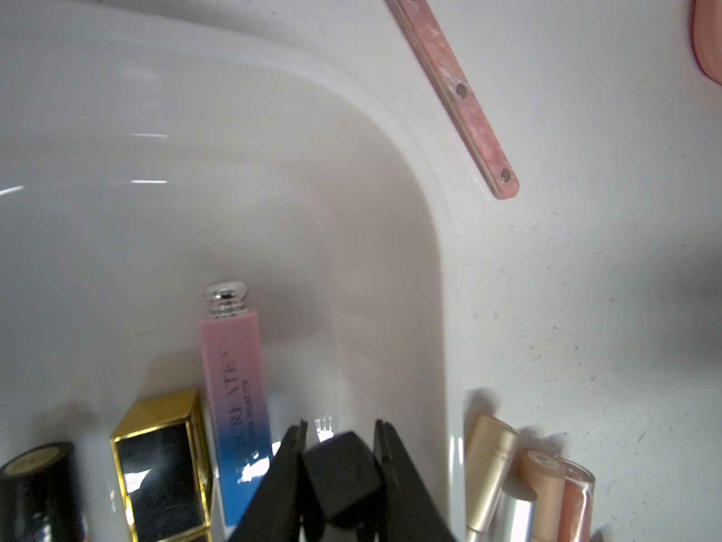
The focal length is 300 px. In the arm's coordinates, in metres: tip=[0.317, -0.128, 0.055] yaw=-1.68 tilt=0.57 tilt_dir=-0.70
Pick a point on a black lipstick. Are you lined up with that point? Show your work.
Black lipstick: pixel (344, 473)
Going straight down, the gripper lands at: (342, 437)
Offset right in the image ≈ -0.007 m
Offset up in the image ≈ 0.004 m
Image right, in the arm's axes = (cos(yaw), sin(yaw)) = (cos(-1.68), sin(-1.68)) = (-0.109, -0.994)
Image up, in the arm's axes = (-sin(yaw), cos(yaw)) = (0.994, -0.109)
Move = offset right · image right + offset up · image up = -0.007 · (-0.109, -0.994) + 0.004 · (0.994, -0.109) = (0.005, 0.007) m
Target = tip + move = (0.317, -0.128) + (0.005, 0.007) = (0.322, -0.121) m
Distance to move = √(0.005² + 0.007²) = 0.009 m
Lined up (within 0.02 m)? 0.009 < 0.02, so yes
